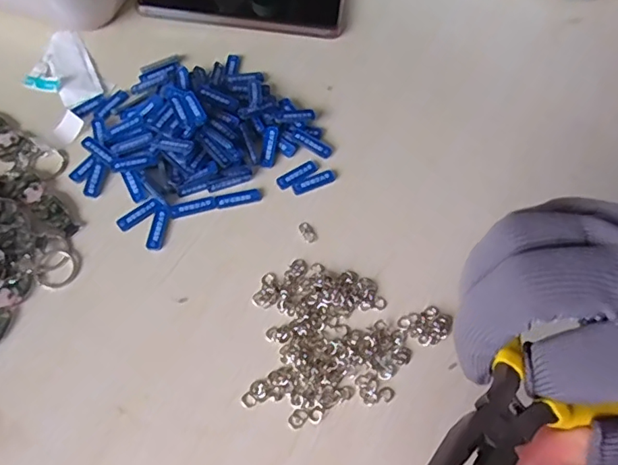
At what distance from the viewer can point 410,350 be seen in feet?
0.985

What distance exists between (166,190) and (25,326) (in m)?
0.115

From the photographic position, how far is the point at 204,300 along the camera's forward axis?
12.32 inches

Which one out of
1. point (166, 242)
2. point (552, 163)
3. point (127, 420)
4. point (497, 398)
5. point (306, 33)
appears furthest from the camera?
point (306, 33)

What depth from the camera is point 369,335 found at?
0.302 m

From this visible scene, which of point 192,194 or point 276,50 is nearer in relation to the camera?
point 192,194

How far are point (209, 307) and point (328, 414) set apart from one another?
0.094m

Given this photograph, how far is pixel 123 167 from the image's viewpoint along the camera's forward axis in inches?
13.58

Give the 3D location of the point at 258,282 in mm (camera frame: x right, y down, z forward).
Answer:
(-31, 31, 318)

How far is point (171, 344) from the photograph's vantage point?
0.984ft

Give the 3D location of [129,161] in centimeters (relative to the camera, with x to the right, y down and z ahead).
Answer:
(-12.0, -4.7, 34.5)

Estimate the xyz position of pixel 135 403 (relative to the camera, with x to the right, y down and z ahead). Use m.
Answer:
(-0.095, 0.094, 0.283)

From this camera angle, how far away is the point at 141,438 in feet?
0.898

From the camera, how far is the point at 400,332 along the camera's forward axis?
0.305 metres

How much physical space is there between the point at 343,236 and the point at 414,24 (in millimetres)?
204

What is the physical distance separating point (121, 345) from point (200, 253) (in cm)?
7.1

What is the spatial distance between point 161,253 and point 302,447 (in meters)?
0.144

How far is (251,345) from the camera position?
30.0cm

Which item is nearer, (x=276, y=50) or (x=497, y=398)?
(x=497, y=398)

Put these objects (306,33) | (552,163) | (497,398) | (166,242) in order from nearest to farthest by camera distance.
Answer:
(497,398), (166,242), (552,163), (306,33)

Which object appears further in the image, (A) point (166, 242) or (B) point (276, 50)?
(B) point (276, 50)

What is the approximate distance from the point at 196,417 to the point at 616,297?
0.216 m

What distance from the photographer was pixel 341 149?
365 mm
